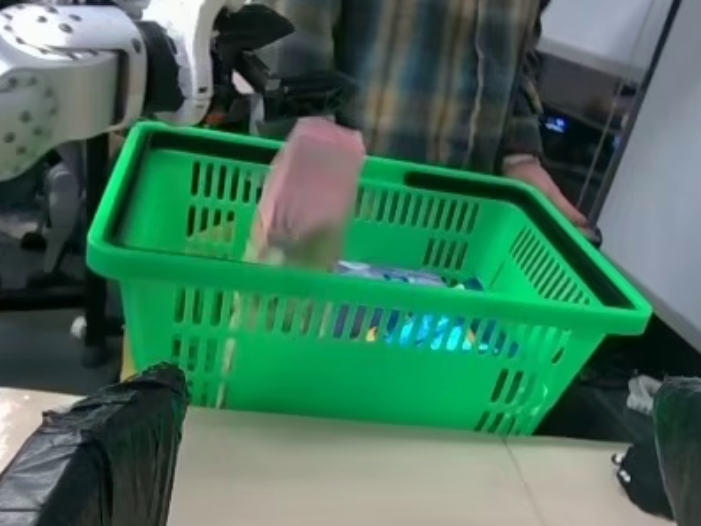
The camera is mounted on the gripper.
I'm wondering whether the pink carton is less wide than 9.9 centimetres.
Answer:
Yes
real length of the pink carton in cm?
Answer:
10.4 centimetres
From the pink carton, how far is the plaid shirt in cm?
Answer:
42.5 centimetres
Camera-wise, the pink carton or the plaid shirt, which is closer?
Answer:
The pink carton
How much distance separates the camera from the basket in cm?
Answer:
50.7 centimetres
